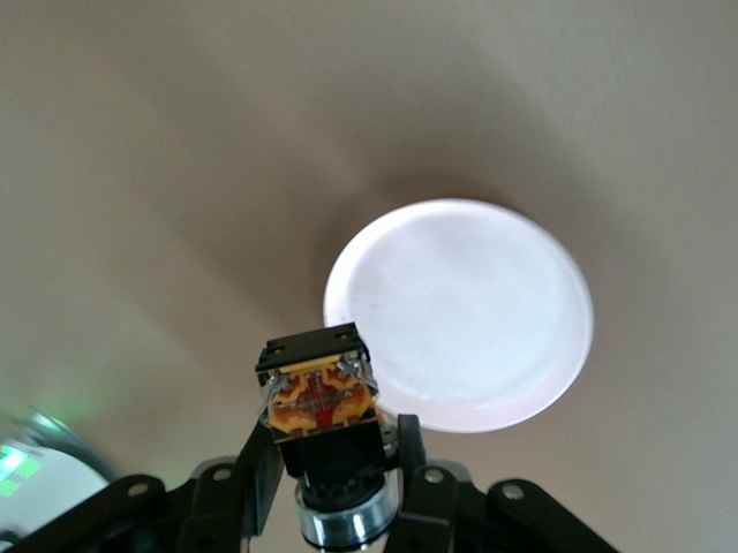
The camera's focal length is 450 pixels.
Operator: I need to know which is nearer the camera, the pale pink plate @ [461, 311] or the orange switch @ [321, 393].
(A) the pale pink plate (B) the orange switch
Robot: (B) the orange switch
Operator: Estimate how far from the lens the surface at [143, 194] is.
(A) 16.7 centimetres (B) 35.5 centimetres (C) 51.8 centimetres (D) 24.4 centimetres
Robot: (B) 35.5 centimetres
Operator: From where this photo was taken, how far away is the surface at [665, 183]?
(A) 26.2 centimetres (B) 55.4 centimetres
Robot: (A) 26.2 centimetres
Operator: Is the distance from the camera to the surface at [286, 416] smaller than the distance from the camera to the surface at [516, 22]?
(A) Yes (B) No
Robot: (A) Yes
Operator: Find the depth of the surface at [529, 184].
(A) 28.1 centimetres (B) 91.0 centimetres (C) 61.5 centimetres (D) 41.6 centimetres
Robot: (A) 28.1 centimetres
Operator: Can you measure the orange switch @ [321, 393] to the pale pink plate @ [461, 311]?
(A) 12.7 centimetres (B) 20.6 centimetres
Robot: (B) 20.6 centimetres
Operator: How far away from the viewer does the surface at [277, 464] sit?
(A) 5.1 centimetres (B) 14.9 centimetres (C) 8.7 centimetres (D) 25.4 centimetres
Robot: (B) 14.9 centimetres
